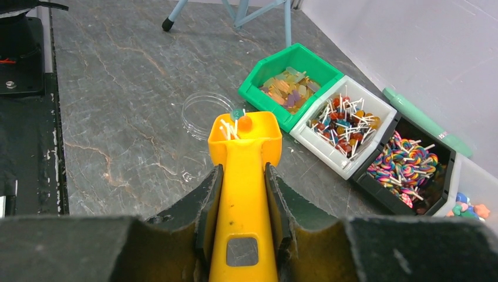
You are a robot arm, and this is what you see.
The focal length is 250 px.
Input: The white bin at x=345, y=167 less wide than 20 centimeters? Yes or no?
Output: Yes
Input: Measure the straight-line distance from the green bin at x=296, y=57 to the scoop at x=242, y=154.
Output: About 438 millimeters
